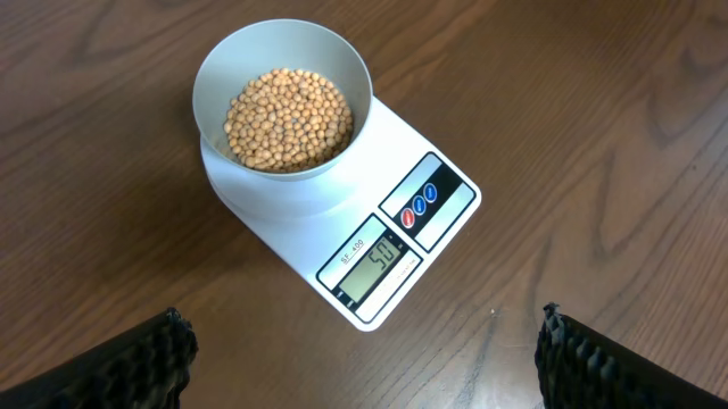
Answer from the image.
Side offset from my fingertips to the scale at [360, 220]? -> Left 0.5 centimeters.
Side offset from my fingertips to the bowl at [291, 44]? -> Left 5.7 centimeters.
Up or down, and how much, to bring the fingers in line with the bowl in the wrist camera picture? -> Up 5.8 centimeters.
Project the fingertip-to-bowl vector onto the approach axis: how long is it? -> 23.5 centimeters.
how far forward along the gripper's pointing direction is the scale at [360, 220] relative to the finger tips -> 18.5 centimeters.
